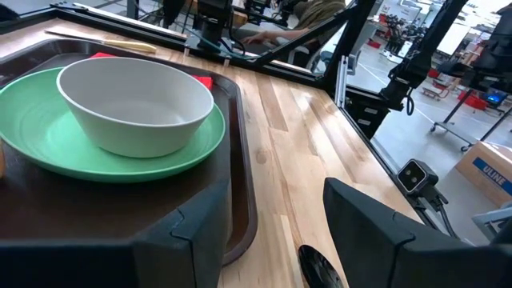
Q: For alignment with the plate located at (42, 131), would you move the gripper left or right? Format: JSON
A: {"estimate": "left"}
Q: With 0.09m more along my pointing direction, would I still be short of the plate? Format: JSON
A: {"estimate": true}
